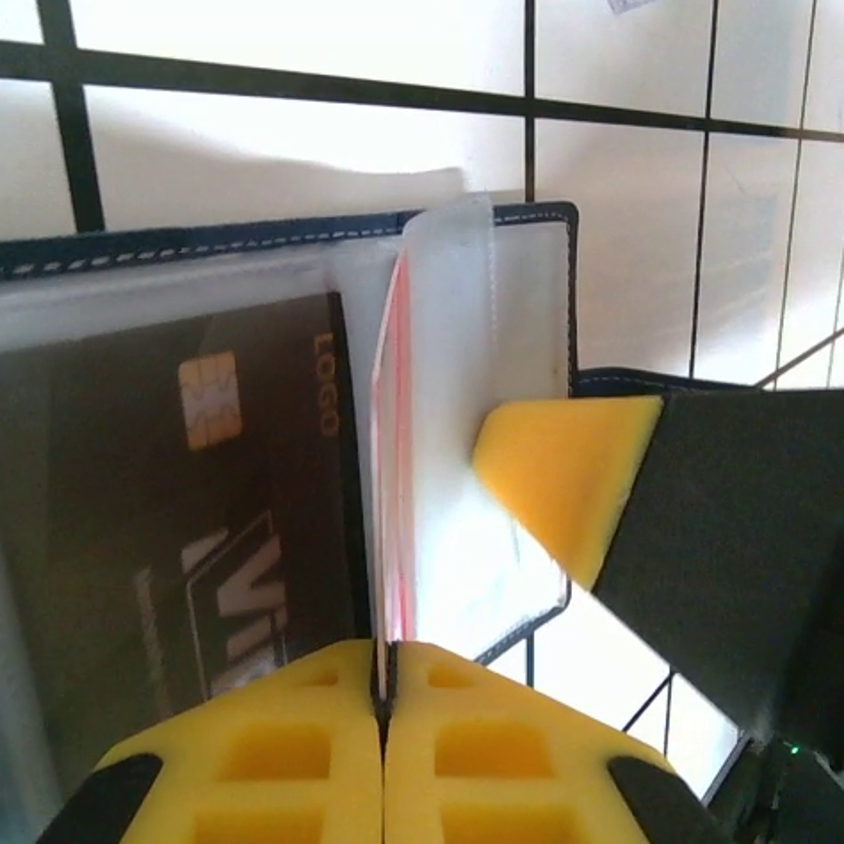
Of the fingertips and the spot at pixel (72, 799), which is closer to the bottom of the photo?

the spot at pixel (72, 799)

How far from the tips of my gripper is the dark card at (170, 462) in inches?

1.6

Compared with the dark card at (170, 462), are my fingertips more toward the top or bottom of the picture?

bottom

